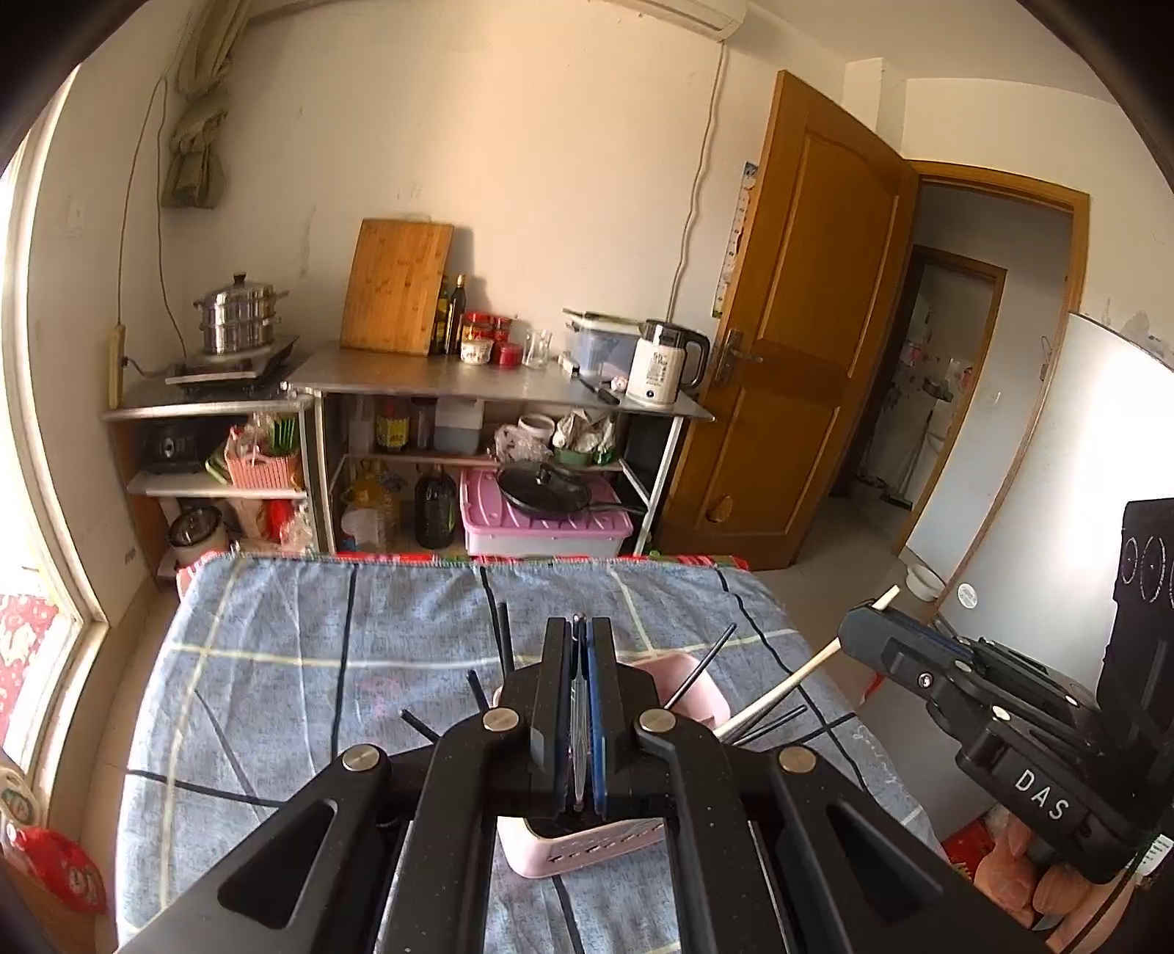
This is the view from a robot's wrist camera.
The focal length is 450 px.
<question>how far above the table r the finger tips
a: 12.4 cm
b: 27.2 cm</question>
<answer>b</answer>
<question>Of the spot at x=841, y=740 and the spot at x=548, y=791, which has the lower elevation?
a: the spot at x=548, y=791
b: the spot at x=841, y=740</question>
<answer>b</answer>
